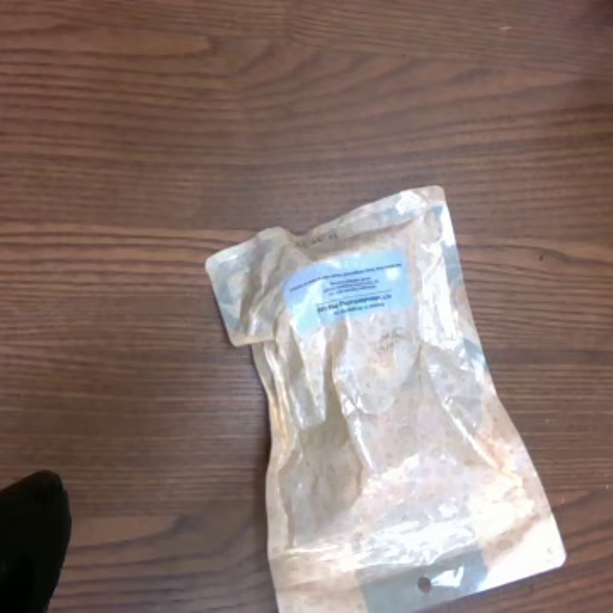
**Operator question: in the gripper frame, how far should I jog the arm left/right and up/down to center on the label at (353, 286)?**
Right 0.2 centimetres / down 5.2 centimetres.

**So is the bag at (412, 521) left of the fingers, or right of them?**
Right.

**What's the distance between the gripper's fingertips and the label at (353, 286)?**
Approx. 21.6 centimetres.

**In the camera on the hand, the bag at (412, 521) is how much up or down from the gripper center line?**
Down 16.2 centimetres.

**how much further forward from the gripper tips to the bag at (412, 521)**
Approx. 14.6 centimetres.

